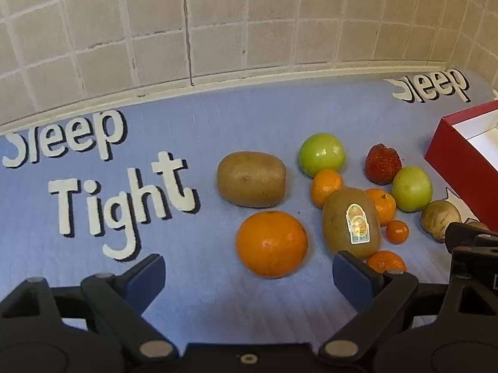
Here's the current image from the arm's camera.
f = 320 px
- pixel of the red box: (473, 177)
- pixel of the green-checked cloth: Not in this picture
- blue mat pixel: (35, 224)
